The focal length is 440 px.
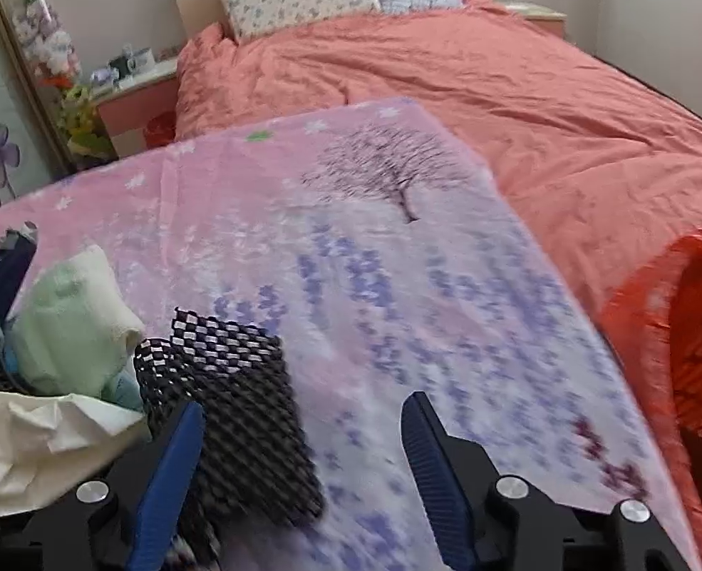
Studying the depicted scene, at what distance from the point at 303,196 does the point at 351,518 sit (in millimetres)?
197

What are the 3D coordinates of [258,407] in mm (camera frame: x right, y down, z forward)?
(-31, 41, 142)

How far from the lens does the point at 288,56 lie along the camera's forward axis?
4.504 feet

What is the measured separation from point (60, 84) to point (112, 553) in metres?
2.229

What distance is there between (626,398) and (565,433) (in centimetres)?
3.5

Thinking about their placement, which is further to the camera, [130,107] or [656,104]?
[130,107]

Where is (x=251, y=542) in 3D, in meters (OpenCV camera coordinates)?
(-0.033, 0.090, 0.132)

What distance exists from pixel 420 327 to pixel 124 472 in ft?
0.469

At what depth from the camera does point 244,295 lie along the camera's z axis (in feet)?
0.716

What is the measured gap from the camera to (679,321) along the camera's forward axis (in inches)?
7.78

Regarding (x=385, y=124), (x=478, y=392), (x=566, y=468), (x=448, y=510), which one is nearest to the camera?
(x=448, y=510)

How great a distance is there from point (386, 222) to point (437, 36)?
1.521 meters

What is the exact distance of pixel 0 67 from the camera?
4.452 feet

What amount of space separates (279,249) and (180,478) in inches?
6.56

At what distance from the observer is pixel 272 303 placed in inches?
8.38

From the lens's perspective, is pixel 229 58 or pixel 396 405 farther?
pixel 229 58

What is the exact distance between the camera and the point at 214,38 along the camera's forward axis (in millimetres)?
1566

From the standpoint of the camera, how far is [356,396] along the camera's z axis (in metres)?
0.173

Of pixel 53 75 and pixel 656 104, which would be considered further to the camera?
pixel 53 75

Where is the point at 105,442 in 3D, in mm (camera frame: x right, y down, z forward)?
(-79, 52, 121)

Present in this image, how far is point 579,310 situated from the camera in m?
0.191

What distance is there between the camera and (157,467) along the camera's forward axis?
7.8 centimetres

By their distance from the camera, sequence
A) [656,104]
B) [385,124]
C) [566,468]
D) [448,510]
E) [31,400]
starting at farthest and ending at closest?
[656,104] → [385,124] → [566,468] → [31,400] → [448,510]
